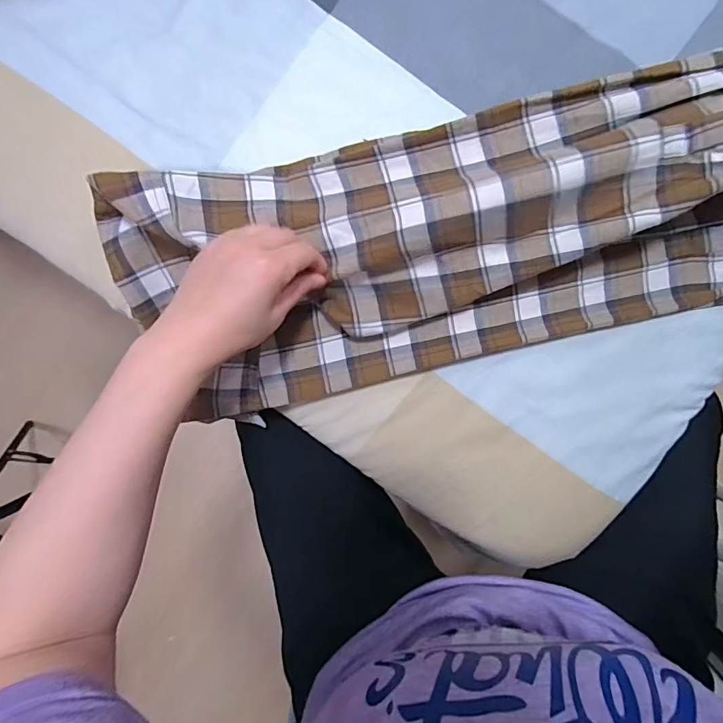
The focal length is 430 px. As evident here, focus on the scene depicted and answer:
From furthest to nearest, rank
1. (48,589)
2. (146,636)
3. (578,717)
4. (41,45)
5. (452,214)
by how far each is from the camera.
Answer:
(146,636) > (41,45) > (452,214) > (48,589) > (578,717)

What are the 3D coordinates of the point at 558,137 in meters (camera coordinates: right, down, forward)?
(0.173, -0.197, 0.347)

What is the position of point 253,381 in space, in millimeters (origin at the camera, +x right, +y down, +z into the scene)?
(-105, 17, 456)

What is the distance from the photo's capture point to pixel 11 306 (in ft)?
4.584

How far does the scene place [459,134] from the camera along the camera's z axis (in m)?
0.363

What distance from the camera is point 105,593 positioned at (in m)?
0.308

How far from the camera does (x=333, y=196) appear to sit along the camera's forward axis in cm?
40.4

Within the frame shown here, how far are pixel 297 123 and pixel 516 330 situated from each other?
0.308 meters

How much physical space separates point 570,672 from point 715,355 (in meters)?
0.346

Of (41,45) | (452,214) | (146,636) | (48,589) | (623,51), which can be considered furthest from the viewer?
(146,636)

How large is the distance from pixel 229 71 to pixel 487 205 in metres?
0.305

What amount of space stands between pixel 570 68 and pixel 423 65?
0.148 m

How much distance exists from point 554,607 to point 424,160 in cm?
44.6

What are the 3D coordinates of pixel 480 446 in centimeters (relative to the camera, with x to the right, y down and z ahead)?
(12.5, 8.5, 43.4)

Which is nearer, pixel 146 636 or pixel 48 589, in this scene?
pixel 48 589

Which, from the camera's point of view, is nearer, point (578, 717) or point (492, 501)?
point (578, 717)

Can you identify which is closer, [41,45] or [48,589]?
[48,589]

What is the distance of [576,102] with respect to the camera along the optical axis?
0.337 m

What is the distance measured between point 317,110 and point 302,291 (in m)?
0.210

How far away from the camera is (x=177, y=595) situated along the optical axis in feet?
3.541

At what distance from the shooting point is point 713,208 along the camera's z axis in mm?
371

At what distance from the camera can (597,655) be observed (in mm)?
244

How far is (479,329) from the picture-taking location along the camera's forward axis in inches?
16.40
